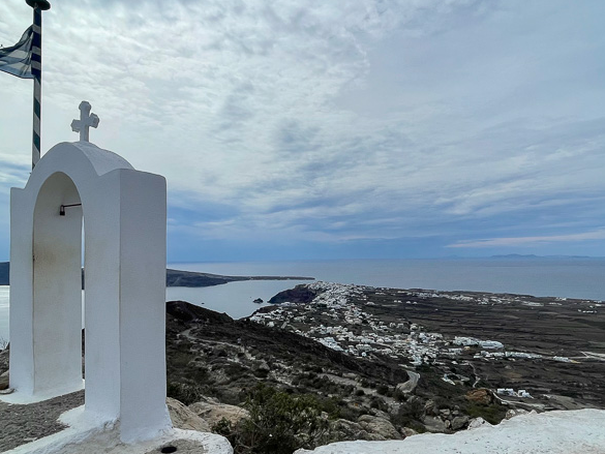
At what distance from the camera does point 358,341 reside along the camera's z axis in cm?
2805

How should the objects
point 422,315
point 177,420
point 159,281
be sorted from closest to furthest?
point 159,281 < point 177,420 < point 422,315

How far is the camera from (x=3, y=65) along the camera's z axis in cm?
639

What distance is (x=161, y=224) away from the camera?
4.21 meters

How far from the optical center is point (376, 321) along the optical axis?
129 feet

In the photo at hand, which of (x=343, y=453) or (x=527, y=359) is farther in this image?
(x=527, y=359)

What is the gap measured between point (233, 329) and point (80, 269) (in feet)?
59.5

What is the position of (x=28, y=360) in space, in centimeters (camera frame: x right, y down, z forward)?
(-326, 163, 518)

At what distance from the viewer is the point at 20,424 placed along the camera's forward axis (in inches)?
162

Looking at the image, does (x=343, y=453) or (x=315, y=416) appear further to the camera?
(x=315, y=416)

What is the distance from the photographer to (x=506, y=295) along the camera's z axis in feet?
204

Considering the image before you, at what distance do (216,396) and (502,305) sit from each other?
47864 millimetres

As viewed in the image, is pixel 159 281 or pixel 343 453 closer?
pixel 343 453

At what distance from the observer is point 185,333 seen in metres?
20.5

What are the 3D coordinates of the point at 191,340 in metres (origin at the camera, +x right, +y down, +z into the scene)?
(-4.84, 5.17, 18.92)

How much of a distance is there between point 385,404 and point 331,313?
27.9 metres

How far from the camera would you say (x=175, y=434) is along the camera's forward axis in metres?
3.99

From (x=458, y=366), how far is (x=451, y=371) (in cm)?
135

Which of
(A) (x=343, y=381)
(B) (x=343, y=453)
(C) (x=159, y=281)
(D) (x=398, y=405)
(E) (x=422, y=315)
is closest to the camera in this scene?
(B) (x=343, y=453)

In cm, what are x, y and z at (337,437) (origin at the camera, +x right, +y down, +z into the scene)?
(49, 293, 569)

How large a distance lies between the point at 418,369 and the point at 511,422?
20.0 m

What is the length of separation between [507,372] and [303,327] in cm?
1506

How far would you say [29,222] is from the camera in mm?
5293
